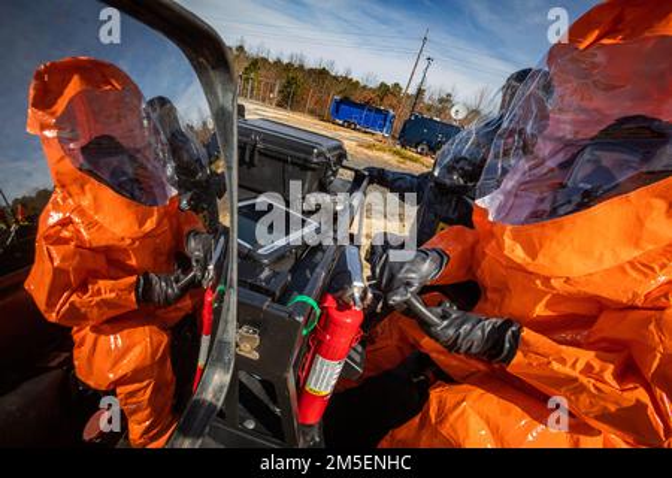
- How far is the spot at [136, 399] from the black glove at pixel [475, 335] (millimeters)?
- 725 millimeters.
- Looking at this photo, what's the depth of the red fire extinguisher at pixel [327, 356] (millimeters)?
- 932 millimeters.
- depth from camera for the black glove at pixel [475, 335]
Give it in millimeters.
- 975 millimeters.
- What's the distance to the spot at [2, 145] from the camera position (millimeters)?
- 383 millimeters.
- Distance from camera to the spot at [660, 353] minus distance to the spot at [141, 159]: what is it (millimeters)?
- 260 millimeters.
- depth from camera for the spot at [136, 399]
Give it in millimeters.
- 623 millimeters.
